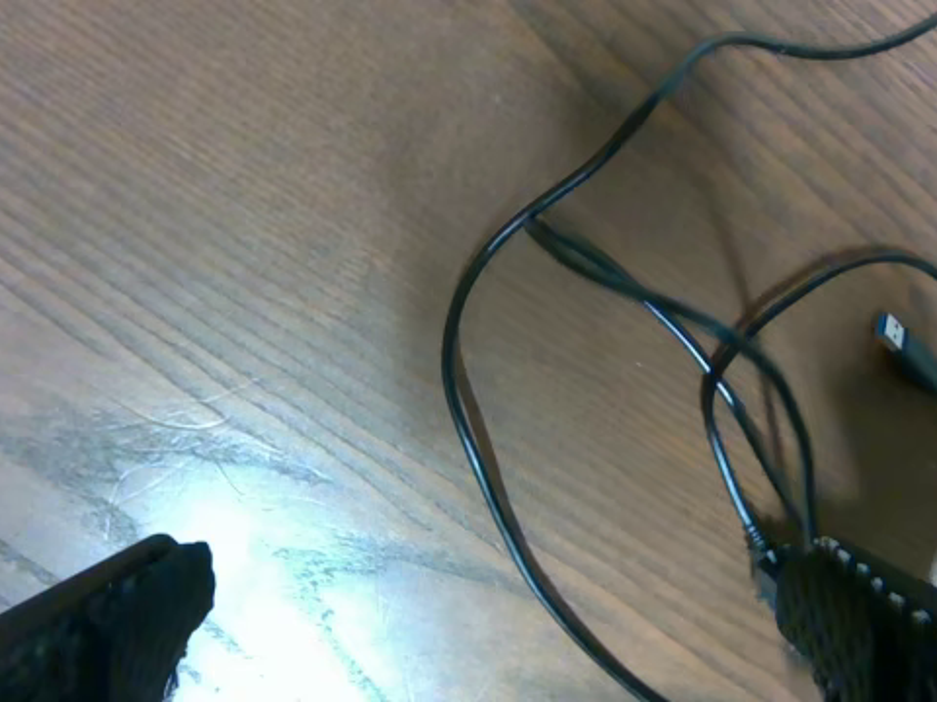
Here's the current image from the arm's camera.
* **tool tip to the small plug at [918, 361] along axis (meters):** 0.18
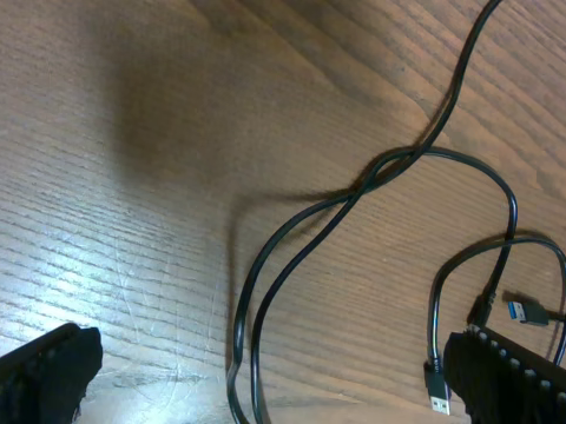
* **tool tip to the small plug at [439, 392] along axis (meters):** 0.11
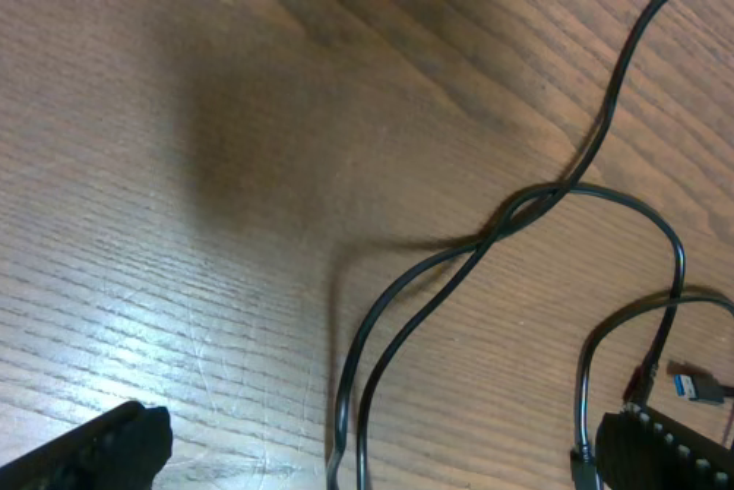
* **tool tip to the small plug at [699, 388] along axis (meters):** 0.15
